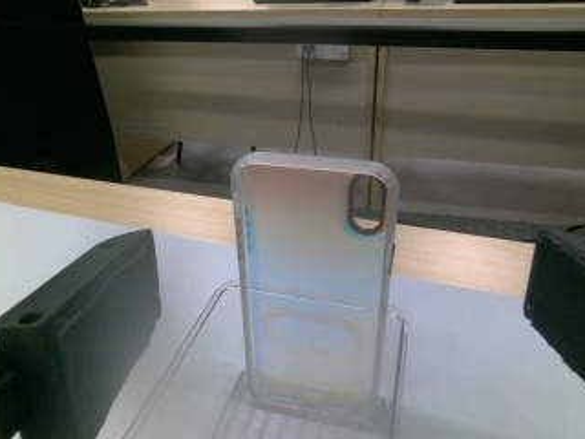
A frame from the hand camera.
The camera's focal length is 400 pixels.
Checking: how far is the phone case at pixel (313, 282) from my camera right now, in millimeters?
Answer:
198 millimeters.
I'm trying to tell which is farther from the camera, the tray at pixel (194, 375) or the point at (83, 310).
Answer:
The tray at pixel (194, 375).
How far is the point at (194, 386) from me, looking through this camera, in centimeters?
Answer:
25 centimeters.
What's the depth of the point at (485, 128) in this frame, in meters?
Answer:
1.30 meters.
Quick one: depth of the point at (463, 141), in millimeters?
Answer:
1345 millimeters.
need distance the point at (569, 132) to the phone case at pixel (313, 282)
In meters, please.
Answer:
1.39 meters.
